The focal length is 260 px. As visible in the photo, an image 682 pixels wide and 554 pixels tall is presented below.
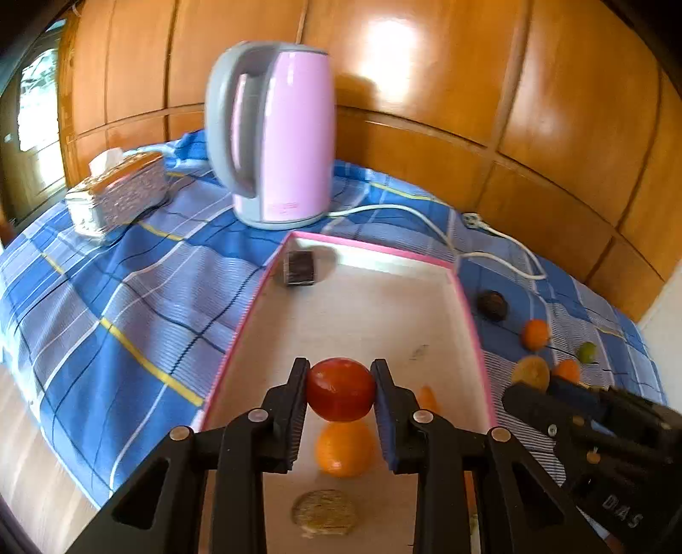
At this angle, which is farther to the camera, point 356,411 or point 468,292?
point 468,292

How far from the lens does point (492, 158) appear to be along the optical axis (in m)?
0.38

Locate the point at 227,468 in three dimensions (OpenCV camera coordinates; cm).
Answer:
(-2.9, 4.5, 5.3)

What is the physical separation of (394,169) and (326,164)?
196 mm

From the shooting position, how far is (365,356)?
0.21 m

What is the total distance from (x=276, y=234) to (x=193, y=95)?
1.629 ft

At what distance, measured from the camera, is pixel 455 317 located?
24.4cm

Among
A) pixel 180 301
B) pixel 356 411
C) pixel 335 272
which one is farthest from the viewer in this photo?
pixel 335 272

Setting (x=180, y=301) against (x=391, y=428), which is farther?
(x=180, y=301)

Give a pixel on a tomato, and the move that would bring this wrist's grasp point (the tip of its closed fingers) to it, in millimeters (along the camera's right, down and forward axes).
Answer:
(341, 389), offset (1, 2, -30)

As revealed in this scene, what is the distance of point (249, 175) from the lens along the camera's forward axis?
0.27 m

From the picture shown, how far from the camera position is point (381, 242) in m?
0.32

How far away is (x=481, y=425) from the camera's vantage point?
0.511 ft

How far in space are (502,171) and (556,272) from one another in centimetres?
23.4

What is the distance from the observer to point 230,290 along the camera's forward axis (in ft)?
0.79

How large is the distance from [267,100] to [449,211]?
357 mm

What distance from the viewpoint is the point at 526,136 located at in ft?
1.04

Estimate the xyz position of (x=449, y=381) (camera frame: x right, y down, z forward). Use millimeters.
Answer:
(95, 72, 202)
